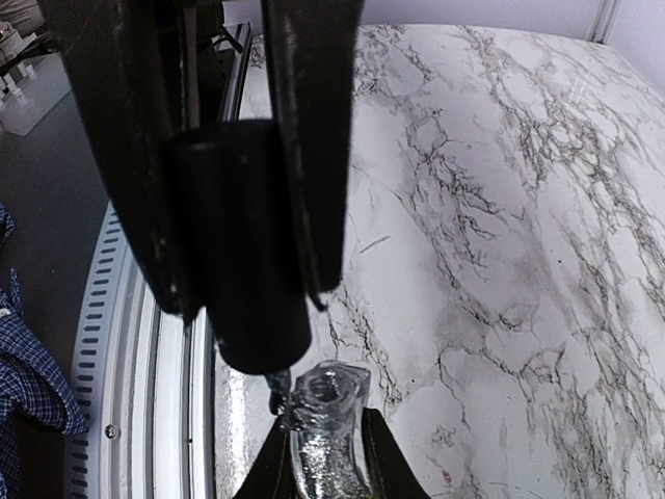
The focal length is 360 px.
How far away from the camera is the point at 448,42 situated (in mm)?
455

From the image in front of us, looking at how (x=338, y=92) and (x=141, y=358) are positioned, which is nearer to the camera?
(x=338, y=92)

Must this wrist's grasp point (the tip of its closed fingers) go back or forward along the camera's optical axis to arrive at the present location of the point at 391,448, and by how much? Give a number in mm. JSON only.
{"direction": "back", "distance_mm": 25}

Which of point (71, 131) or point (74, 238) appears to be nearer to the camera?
point (74, 238)

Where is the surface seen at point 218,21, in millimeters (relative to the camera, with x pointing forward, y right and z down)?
(333, -116, -250)

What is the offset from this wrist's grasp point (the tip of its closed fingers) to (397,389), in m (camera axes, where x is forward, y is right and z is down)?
(0.123, 0.046, 0.040)

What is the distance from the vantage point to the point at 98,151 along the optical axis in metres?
0.04

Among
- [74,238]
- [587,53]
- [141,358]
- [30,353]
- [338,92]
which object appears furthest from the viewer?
[587,53]

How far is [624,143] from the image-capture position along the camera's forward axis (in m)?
0.33

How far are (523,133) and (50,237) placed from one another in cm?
52.8

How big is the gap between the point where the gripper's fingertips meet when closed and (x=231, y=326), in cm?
6.3

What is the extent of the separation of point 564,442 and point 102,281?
1.273ft

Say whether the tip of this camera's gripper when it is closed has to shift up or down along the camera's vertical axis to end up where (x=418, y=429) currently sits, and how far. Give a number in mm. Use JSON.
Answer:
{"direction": "down", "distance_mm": 63}

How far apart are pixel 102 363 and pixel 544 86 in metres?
0.59

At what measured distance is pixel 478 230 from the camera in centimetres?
27.6

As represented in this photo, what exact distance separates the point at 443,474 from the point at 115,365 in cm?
24.6

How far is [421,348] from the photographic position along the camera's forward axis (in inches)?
9.05

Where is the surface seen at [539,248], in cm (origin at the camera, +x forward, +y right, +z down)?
(26.2, 18.0, 0.2)

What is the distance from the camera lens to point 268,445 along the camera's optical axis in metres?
0.07

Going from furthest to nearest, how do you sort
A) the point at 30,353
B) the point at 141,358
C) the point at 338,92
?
the point at 141,358 → the point at 30,353 → the point at 338,92

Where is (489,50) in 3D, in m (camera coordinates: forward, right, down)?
(0.445, 0.250, -0.295)

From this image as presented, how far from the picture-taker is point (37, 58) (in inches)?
19.49

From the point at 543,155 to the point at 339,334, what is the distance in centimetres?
28.1

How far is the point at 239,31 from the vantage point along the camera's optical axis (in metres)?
0.52

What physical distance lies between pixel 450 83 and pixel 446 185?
0.18 meters

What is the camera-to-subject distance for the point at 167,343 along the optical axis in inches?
9.61

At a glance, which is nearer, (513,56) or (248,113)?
(248,113)
